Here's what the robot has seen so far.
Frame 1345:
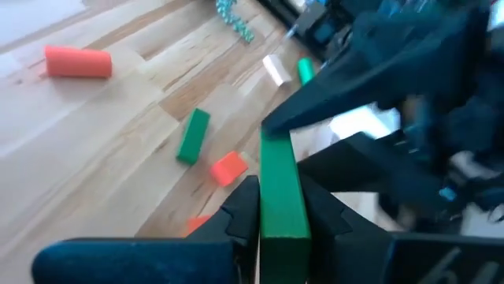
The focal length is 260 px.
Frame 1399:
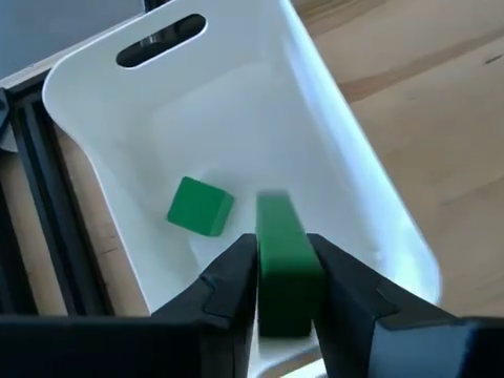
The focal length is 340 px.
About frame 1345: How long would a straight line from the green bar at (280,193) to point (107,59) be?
Best guess: 0.295 meters.
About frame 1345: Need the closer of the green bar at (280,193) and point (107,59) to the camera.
The green bar at (280,193) is closest.
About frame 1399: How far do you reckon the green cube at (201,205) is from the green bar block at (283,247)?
About 0.133 meters apart.
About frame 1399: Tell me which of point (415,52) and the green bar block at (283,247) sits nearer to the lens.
Going with the green bar block at (283,247).
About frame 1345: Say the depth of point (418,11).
Somewhere near 0.104 meters.
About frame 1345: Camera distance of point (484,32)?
Point (484,32) sits about 0.099 meters away.
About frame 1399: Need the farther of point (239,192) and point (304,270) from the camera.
Point (239,192) sits farther back.
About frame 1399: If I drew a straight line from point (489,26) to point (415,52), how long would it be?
About 0.055 meters.
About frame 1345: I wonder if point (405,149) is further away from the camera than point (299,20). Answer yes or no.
No.
